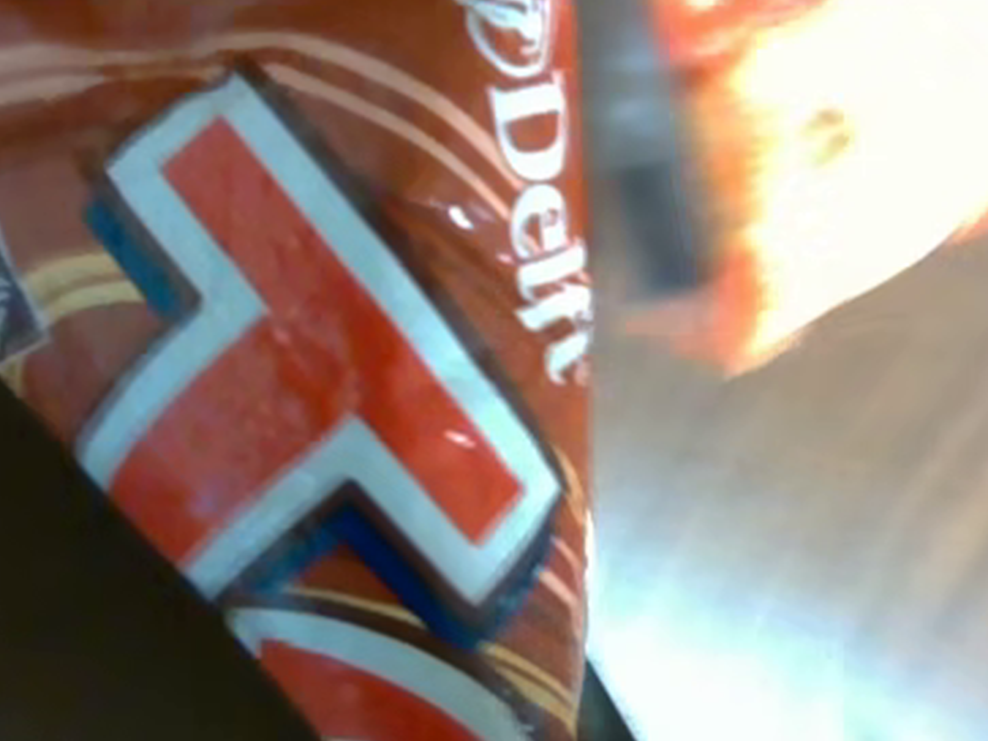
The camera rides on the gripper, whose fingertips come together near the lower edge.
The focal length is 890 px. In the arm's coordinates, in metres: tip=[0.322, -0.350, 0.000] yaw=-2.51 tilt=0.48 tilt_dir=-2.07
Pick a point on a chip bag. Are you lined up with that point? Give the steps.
Chip bag: pixel (208, 167)
Going straight down, the gripper lands at: (445, 679)
Gap right in the image ≈ -0.026 m
Gap up in the image ≈ 0.057 m
Image right, in the arm's axes = (cos(yaw), sin(yaw)) = (cos(-2.51), sin(-2.51)) = (-0.807, -0.590)
Image up, in the arm's axes = (-sin(yaw), cos(yaw)) = (0.590, -0.807)
Move = gap right × image right + gap up × image up = -0.026 × (-0.807, -0.590) + 0.057 × (0.590, -0.807) = (0.055, -0.031) m
New position = tip + move = (0.322, -0.350) + (0.055, -0.031) = (0.377, -0.381) m
Distance to move = √(0.055² + (-0.031)²) = 0.063 m
Lined up (within 0.02 m)? 0.063 ≥ 0.02, so no
